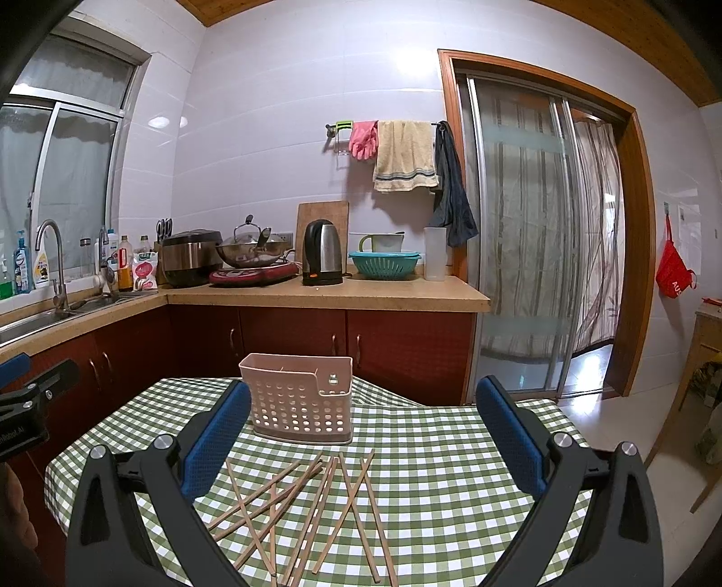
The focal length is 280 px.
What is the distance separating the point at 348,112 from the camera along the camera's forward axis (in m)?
1.177

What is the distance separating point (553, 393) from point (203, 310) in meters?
1.997

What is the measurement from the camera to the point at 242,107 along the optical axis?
122.6 cm

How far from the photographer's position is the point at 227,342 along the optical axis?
884 millimetres

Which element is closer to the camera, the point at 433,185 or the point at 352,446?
the point at 352,446

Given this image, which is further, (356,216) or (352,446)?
(356,216)

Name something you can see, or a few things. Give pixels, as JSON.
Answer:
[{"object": "sliding glass door", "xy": [537, 271]}]

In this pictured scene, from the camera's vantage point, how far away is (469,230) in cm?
116.4

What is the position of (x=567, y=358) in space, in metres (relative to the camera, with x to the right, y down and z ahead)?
(1.289, 0.338, 1.378)

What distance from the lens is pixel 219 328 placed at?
876 millimetres

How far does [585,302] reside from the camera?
1.426m

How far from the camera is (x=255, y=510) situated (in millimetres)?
274

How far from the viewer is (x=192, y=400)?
21.08 inches

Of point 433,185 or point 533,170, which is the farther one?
point 533,170

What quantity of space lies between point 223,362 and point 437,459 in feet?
2.678

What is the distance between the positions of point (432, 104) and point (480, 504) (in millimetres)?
1546

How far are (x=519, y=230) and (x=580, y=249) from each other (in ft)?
1.369

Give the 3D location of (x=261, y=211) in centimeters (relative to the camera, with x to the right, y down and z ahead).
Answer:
(-54.4, -49.8, 134.5)
